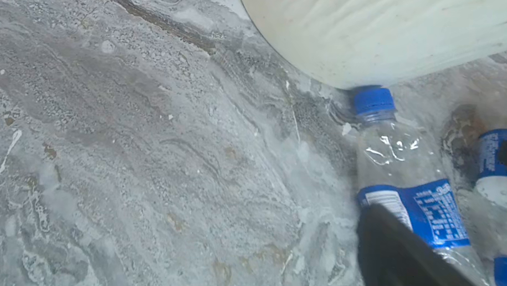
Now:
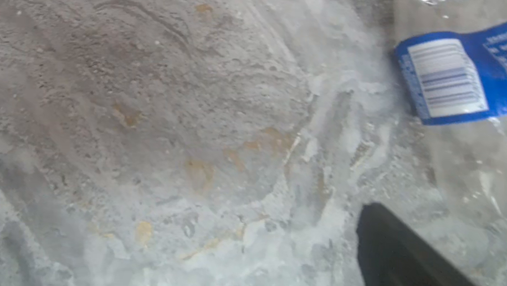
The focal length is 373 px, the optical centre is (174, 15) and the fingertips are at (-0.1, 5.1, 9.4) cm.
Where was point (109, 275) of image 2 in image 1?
out of view
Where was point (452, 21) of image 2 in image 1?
[394, 178]
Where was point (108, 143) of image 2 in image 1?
[163, 241]
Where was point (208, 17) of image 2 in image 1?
[232, 157]
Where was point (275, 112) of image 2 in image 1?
[275, 232]
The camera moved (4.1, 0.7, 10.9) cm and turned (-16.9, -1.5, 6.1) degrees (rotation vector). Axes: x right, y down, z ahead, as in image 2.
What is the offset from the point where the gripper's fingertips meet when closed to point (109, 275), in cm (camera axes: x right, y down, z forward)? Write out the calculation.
In image 1: out of view, so can't triangulate
Estimated depth ~ 16.0 cm
Right of the camera ~ -2.8 cm
Down from the camera ~ 10.4 cm
From the fingertips = (right, down, depth) - fingertips = (-2.8, 10.4, 16.0) - (-0.1, 5.1, 9.4) = (-2.7, 5.3, 6.6) cm
Between the fingers? no
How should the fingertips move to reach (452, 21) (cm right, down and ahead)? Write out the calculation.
In image 1: (394, 178)
Lens distortion: small
Corrected for the turn = (394, 178) rotated by (16.9, 1.5, -6.1) degrees = (401, 38)
Parallax in x = 401 - 452 = -51 px
Pixels from centre = 401 - 174 = 227 px
Depth = (focal length * move right - pixels from centre * move ahead) / parallax = (373 * 4.1 - 227 * 10.9) / (-51) = (1529.3 - 2474.3) / (-51) = -945 / (-51) = 18.5 cm
Right of the camera = (x - centre x) * depth / focal length = (452 - 174) * 18.5 / 373 = 13.8 cm
Down from the camera = (y - centre y) * depth / focal length = (21 - 15) * 18.5 / 373 = 0.3 cm
From the fingertips = (right, down, depth) - fingertips = (13.8, 0.3, 18.5) - (-0.1, 5.1, 9.4) = (13.9, -4.8, 9.1) cm
Between the fingers? no
